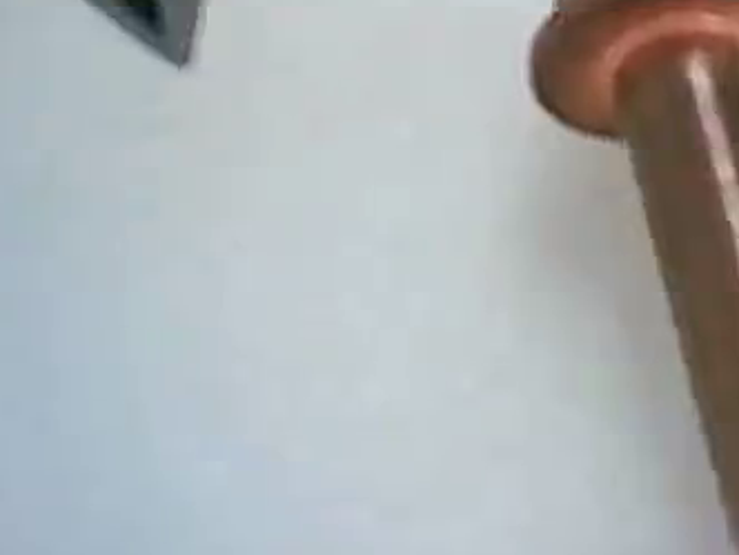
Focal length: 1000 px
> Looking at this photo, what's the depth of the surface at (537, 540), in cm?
approximately 22.1 centimeters
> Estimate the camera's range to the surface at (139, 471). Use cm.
approximately 22.2 centimeters
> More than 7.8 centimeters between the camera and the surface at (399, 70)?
yes
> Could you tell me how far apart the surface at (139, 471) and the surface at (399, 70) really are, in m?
approximately 0.107 meters
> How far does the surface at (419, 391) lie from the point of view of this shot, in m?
approximately 0.204 meters
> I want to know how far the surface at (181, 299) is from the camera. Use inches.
approximately 7.8 inches
